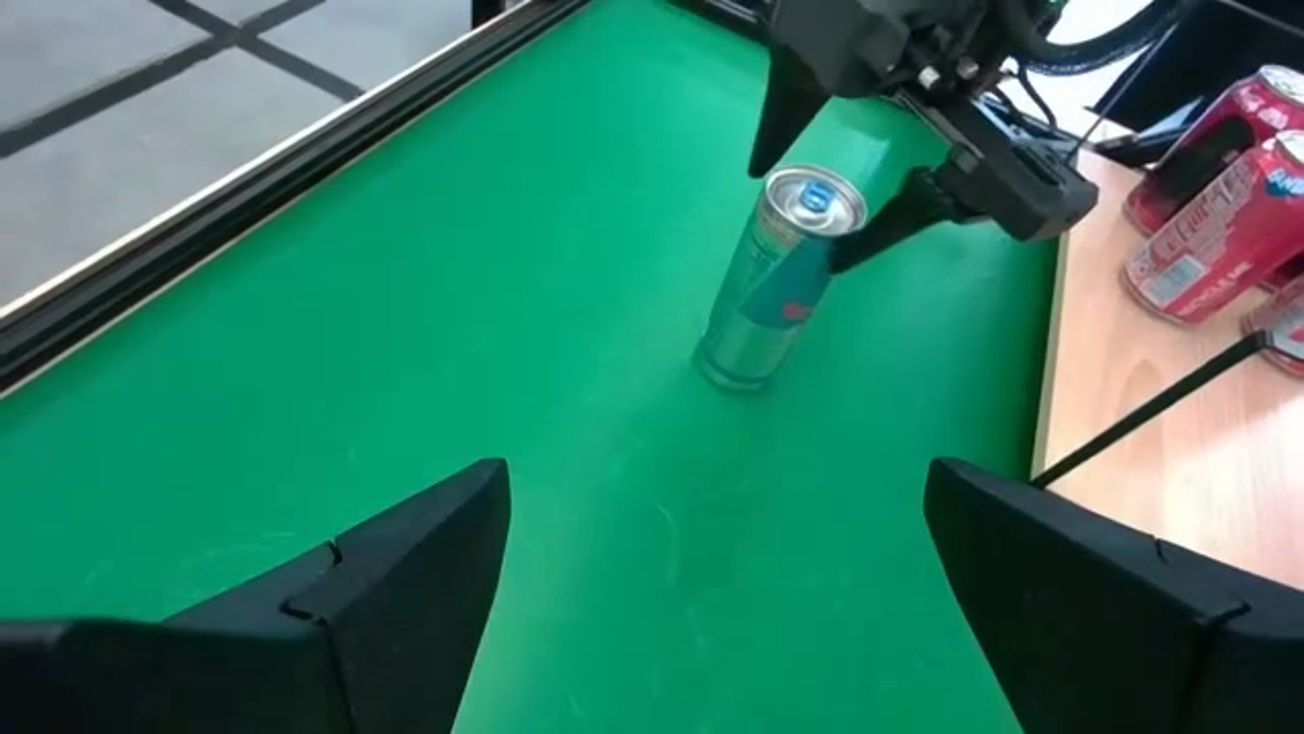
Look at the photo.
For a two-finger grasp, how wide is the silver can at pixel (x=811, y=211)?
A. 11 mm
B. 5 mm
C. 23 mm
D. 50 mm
D.

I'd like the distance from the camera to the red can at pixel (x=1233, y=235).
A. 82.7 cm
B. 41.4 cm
B.

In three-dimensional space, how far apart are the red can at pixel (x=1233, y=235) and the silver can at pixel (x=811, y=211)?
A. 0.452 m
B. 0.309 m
B.

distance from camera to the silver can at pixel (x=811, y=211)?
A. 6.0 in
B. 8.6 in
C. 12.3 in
C.

